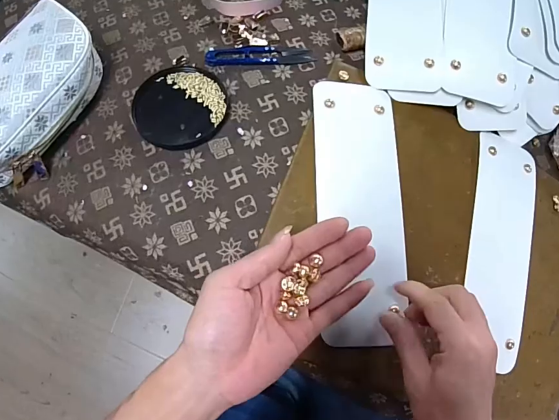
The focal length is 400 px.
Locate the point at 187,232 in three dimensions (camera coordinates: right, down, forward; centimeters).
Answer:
(-8.6, 2.0, 36.6)

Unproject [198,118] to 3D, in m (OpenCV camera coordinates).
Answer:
(-0.081, -0.096, 0.394)

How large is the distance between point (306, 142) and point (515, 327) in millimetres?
294

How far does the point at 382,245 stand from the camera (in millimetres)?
367

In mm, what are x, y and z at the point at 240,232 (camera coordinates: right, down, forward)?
(-36, 21, 372)

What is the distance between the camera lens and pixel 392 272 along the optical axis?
36.1 cm

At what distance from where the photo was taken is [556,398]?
34.0 centimetres

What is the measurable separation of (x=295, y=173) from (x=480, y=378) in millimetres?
245

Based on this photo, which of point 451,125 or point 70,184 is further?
point 451,125

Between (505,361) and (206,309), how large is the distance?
1.017 feet

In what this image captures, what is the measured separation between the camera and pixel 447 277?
369 mm

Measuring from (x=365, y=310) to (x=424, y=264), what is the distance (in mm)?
82

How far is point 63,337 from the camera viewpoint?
97.7 centimetres

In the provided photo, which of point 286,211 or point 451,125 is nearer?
point 286,211

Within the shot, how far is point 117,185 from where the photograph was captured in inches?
14.68

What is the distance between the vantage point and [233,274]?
0.276 m

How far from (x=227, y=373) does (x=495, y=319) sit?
0.282m

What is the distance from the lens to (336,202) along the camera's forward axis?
37.8 centimetres

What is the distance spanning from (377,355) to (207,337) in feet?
0.570

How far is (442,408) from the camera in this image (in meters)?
0.244
